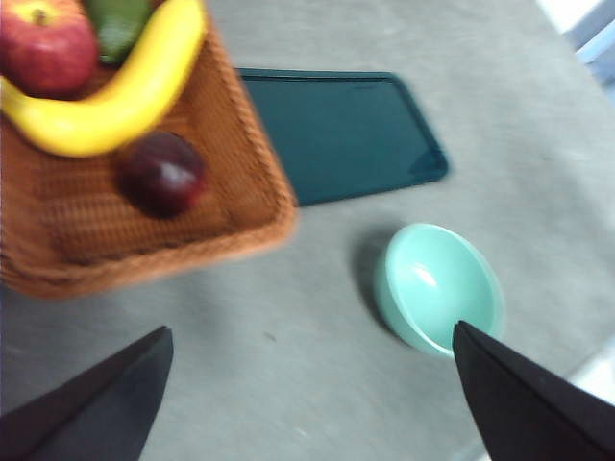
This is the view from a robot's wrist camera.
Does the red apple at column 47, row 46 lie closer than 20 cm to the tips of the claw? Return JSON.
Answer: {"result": false}
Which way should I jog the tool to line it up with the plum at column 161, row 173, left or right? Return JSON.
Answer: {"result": "left"}
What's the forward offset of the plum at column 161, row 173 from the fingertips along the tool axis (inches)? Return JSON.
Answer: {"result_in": 7.5}
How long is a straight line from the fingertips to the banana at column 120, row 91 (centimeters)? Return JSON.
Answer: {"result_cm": 28.6}
